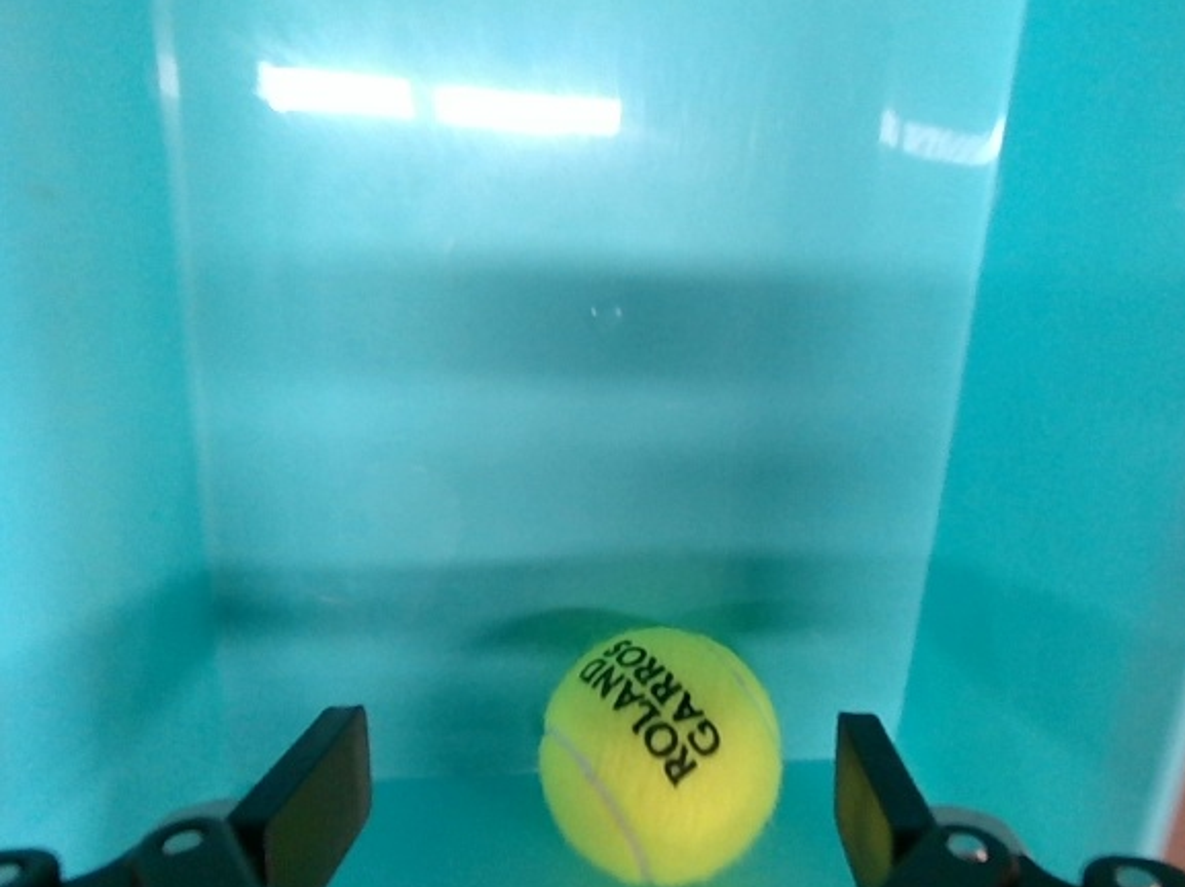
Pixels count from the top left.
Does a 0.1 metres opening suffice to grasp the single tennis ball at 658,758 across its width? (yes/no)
Yes.

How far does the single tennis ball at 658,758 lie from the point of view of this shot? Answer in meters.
0.189

